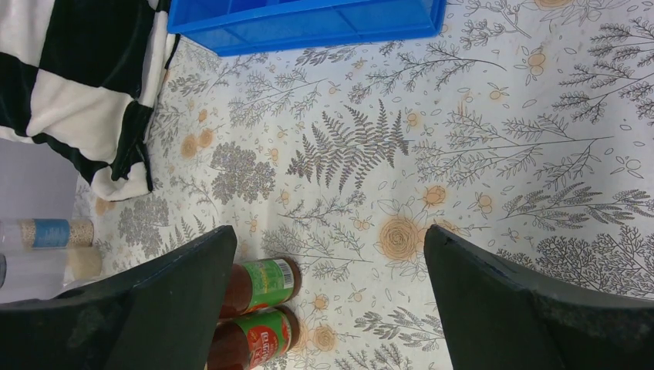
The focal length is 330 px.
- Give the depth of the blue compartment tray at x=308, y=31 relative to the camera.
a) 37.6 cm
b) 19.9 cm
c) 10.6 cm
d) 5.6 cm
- a
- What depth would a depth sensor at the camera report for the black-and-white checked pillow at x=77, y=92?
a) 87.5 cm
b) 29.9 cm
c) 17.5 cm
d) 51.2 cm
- d
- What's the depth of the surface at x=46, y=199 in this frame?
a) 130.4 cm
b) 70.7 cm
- b
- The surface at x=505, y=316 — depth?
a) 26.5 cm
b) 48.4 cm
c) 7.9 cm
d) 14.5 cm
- c
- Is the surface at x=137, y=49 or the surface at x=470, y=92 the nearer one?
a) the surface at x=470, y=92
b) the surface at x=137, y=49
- a
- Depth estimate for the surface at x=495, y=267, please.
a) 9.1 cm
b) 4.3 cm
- a
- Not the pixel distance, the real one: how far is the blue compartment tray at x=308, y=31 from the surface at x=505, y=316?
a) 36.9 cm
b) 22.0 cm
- a
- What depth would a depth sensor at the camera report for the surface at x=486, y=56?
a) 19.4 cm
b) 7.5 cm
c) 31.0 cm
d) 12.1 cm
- c
